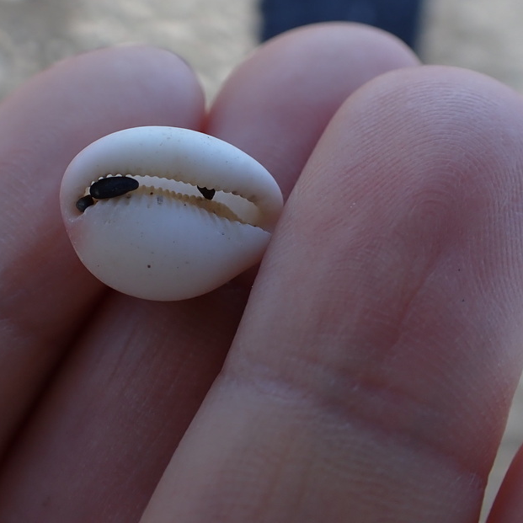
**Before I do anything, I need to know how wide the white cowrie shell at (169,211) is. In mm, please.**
13 mm

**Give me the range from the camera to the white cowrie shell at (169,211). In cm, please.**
9.0 cm

